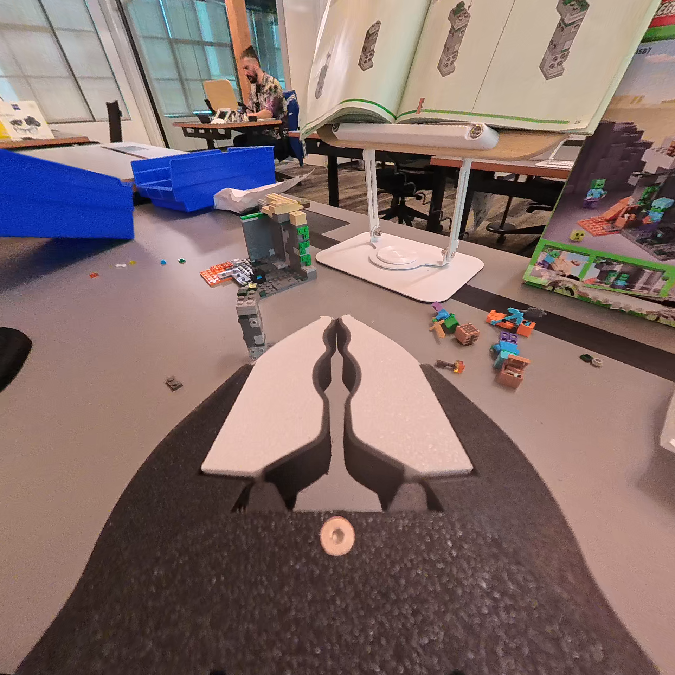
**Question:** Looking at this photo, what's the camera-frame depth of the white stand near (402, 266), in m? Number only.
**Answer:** 0.415

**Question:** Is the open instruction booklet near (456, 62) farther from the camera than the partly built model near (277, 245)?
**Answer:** Nope.

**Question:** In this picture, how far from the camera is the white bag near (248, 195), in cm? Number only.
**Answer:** 57.3

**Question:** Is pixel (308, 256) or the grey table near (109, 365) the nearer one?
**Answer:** grey table near (109, 365)

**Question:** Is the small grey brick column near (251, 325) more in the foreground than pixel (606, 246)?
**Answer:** Yep.

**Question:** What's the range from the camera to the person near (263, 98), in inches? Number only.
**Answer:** 128.8

